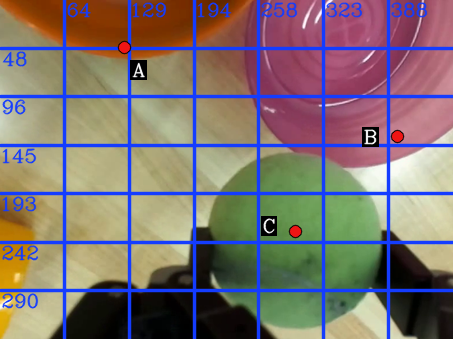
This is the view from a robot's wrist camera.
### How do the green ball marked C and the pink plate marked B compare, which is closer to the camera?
green ball

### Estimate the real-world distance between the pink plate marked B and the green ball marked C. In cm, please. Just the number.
11.7

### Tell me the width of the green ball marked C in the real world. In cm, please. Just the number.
5.6

